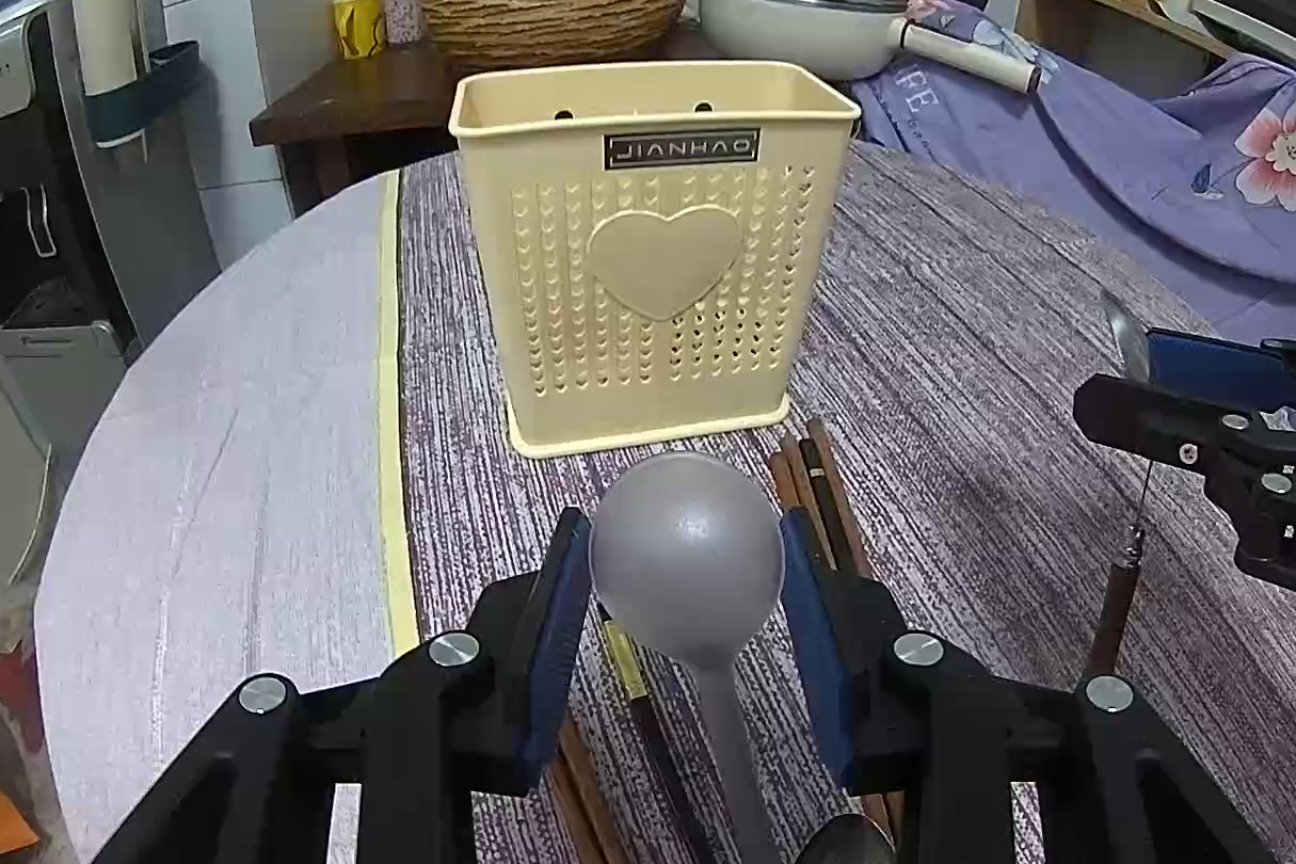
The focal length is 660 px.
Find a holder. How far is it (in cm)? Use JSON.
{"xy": [644, 249], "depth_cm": 23.4}
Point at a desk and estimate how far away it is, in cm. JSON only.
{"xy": [950, 330], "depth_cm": 38.2}
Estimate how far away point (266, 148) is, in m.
0.78
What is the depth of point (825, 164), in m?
0.23
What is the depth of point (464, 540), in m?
0.25
